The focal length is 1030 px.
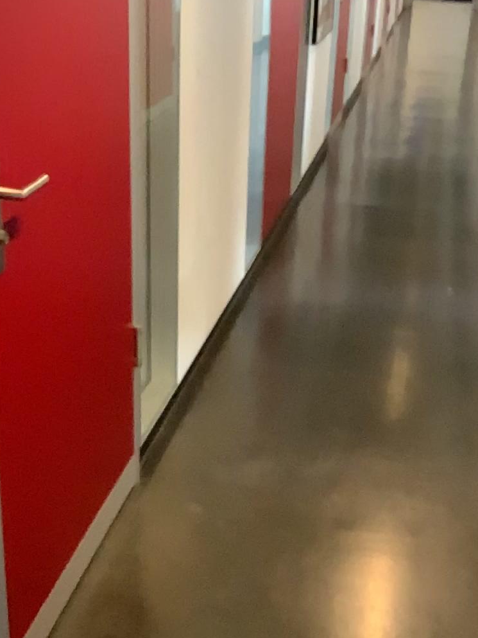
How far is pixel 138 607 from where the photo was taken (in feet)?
8.12

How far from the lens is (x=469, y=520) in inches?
115

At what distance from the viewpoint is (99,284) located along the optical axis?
7.81 ft

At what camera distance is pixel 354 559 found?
8.87 feet

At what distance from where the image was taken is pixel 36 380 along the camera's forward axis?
7.19 feet

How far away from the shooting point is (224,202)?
4.05 meters

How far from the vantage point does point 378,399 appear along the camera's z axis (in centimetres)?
370

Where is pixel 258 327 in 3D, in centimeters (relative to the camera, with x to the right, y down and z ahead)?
(8, 4, 434)

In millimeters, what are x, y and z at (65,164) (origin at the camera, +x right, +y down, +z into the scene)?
(-356, -317, 2172)

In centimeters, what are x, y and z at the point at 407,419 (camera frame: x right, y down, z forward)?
(59, 35, 355)

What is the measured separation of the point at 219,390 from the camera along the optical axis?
3720mm

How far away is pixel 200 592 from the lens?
2537 millimetres

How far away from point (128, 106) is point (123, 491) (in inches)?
41.3
